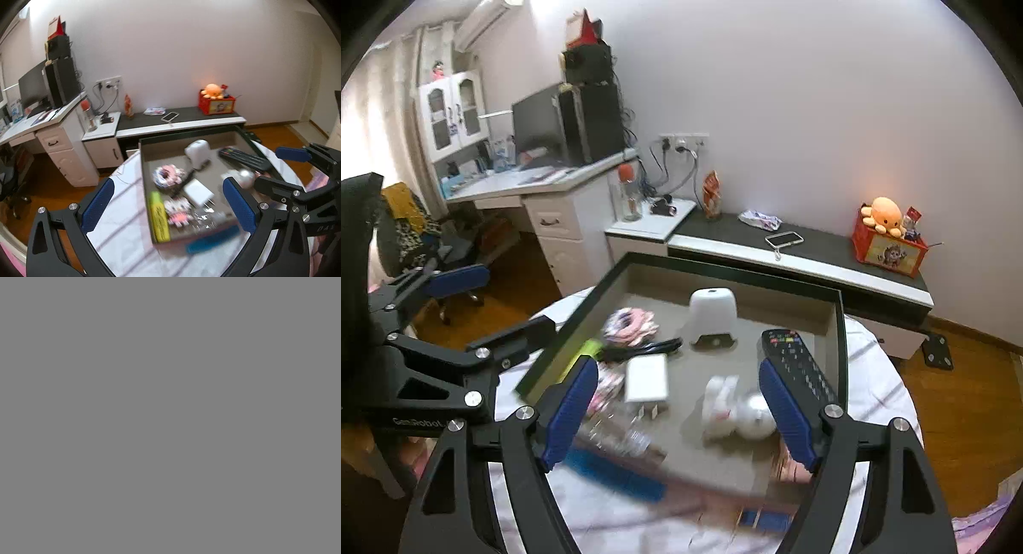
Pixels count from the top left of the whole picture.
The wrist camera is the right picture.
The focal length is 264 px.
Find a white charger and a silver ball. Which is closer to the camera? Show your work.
White charger: at (647, 377), depth ~ 24.0 cm
Silver ball: at (755, 416), depth ~ 18.3 cm
Comparison: 18.3 < 24.0
Answer: silver ball
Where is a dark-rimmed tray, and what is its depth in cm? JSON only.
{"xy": [725, 273], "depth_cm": 31.4}
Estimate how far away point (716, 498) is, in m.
0.163
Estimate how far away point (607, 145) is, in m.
1.029
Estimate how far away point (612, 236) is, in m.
1.131
